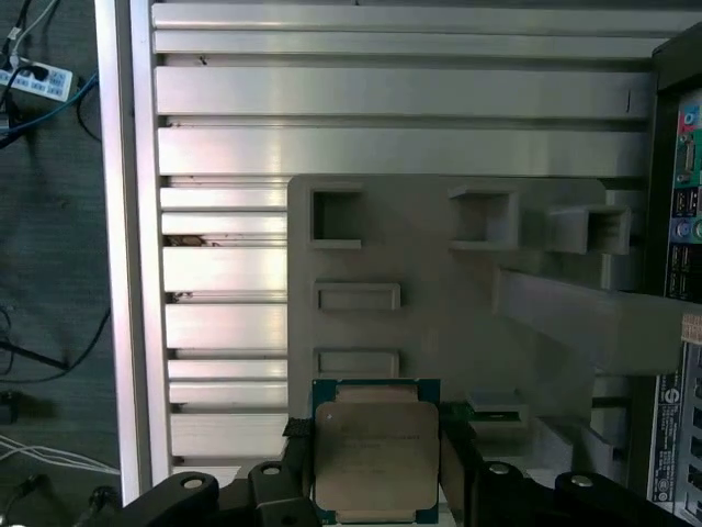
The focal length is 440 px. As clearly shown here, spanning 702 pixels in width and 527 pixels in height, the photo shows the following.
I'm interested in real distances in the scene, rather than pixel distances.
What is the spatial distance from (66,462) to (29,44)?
1.081 meters

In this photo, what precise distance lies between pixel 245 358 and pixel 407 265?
0.430 ft

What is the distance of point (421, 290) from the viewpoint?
297mm

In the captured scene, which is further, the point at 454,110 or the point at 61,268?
the point at 61,268

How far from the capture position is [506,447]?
30.4cm

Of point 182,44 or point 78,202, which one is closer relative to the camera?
point 182,44

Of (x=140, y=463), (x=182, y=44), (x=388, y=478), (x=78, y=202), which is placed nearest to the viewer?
(x=388, y=478)

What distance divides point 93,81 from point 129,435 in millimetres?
1068

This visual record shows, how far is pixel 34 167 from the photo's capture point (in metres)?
1.081

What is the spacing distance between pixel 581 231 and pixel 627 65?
0.437 ft

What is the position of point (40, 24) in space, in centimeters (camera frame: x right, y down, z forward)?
(-75.8, -59.5, 104.8)

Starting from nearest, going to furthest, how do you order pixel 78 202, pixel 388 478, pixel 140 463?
pixel 388 478
pixel 140 463
pixel 78 202

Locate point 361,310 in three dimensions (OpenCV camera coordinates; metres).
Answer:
(0.007, 0.027, 0.288)

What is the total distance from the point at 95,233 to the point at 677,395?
47.50 inches

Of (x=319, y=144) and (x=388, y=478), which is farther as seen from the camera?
(x=319, y=144)

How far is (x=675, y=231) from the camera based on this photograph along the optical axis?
282 mm

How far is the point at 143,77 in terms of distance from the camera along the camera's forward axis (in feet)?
0.932

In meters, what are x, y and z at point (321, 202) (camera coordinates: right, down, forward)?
(-0.019, -0.043, 0.282)

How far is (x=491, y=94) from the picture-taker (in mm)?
292

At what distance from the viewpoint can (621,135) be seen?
297 mm

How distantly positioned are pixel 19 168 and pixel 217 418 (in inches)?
44.39

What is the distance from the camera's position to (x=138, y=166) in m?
0.290

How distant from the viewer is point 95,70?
1062 millimetres
